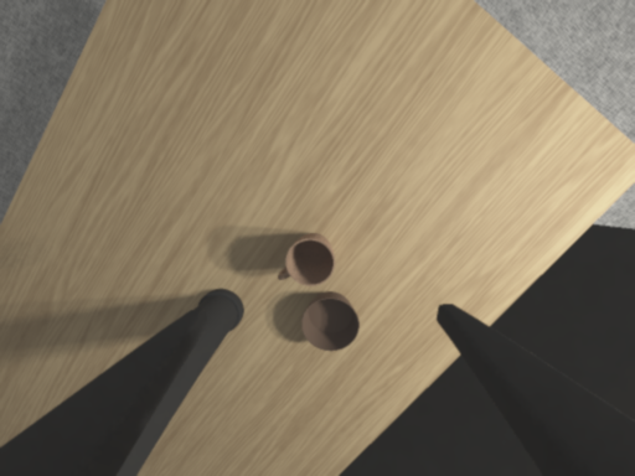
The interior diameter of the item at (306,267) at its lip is 7.2 cm.
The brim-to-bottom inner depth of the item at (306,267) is 8.8 cm.
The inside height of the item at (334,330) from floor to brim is 4.5 cm.
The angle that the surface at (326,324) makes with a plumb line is 90 degrees.
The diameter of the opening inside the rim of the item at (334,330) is 10.4 cm.
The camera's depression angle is 79 degrees.
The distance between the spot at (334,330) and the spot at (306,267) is 15.0 cm.
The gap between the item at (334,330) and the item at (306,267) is 4.5 cm.
